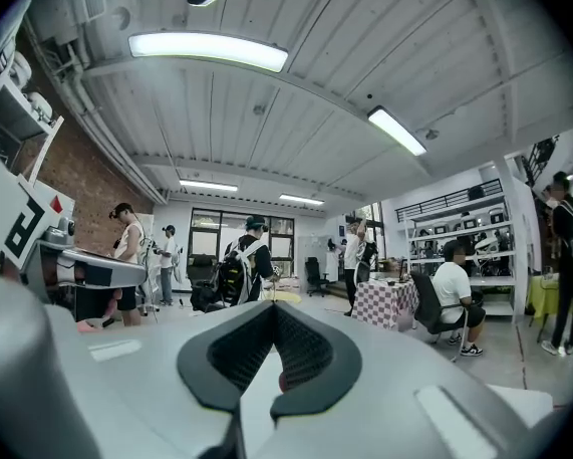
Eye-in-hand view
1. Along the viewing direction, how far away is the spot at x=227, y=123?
Approximately 1.74 metres.
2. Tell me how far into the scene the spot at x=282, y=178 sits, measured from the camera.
Approximately 3.14 metres.
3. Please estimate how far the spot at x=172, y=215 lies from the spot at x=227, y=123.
Approximately 3.48 metres.
